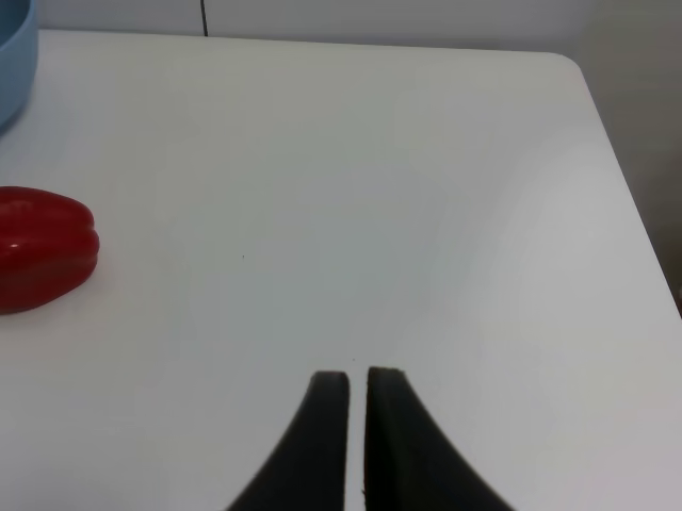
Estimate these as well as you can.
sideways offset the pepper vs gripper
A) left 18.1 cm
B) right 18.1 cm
A
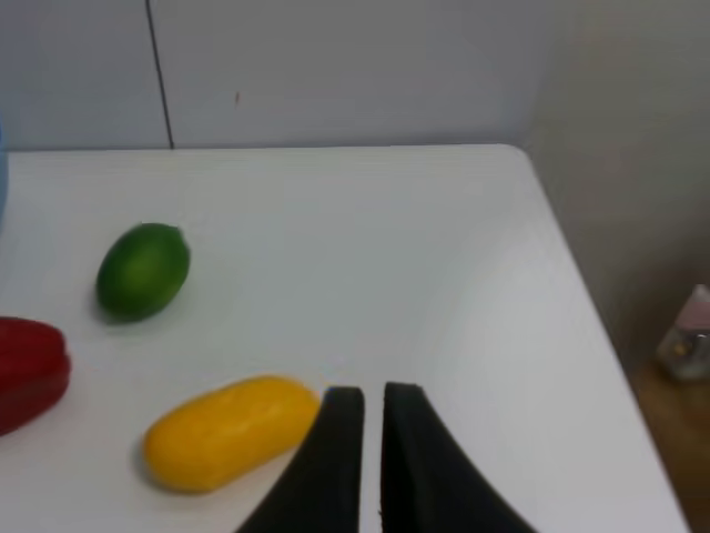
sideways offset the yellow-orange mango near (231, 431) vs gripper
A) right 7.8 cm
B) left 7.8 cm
B
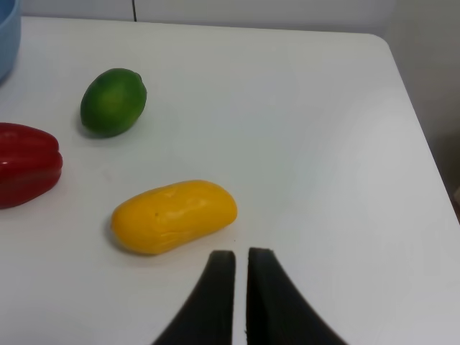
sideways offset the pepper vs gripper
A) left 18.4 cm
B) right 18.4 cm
A
